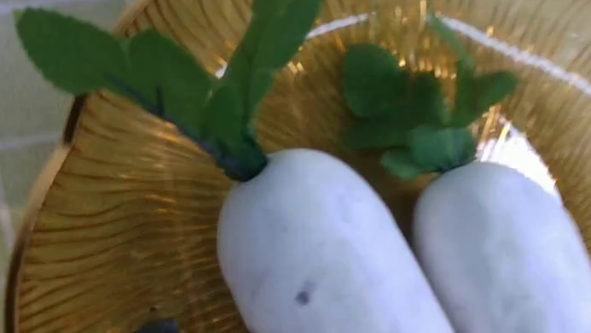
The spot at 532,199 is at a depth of 23.9 cm.
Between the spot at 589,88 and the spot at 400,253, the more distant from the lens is the spot at 589,88.
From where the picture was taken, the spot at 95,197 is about 21.7 cm away.
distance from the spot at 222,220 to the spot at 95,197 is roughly 3.4 cm
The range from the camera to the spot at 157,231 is 23.5 cm.
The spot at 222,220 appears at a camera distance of 21.6 cm.
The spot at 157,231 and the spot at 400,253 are 7.2 cm apart.
